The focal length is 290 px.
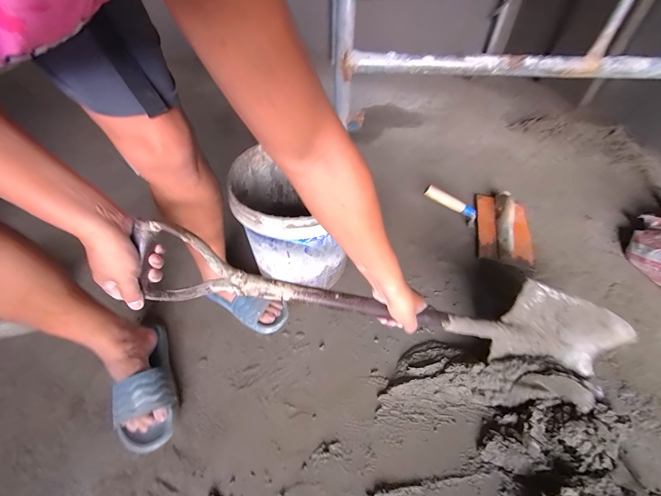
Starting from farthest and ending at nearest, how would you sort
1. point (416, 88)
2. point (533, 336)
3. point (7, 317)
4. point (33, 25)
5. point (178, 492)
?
point (416, 88) > point (533, 336) > point (178, 492) > point (7, 317) > point (33, 25)

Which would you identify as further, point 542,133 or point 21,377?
point 542,133

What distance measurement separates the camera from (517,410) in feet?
1.952

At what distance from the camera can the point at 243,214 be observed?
1.931 ft

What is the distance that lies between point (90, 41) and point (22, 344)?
0.744 m

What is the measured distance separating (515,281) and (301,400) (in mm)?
655

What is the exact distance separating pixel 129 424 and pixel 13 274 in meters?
0.348

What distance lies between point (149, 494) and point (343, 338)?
0.464 metres

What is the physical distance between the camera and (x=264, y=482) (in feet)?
1.764

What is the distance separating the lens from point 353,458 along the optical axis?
1.847ft

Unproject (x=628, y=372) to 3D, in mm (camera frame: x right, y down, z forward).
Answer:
(675, 283, 666)

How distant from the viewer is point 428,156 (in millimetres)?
1288

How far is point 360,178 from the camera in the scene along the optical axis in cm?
36.3

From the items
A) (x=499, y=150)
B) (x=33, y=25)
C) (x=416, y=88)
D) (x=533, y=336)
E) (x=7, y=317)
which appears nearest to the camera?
(x=33, y=25)

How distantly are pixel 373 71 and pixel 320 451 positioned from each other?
1.749m

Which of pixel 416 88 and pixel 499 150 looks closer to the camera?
pixel 499 150

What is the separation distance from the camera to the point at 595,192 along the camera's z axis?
3.559 ft

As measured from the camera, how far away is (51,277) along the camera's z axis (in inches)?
18.33

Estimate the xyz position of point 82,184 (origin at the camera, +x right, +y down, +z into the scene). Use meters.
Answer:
(-0.309, -0.079, 0.366)

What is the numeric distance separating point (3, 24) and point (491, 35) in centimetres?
271.6

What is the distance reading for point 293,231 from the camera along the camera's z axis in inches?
22.74

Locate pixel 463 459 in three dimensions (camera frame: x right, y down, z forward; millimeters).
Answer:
(255, 405, 562)

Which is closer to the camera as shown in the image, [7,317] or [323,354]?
[7,317]
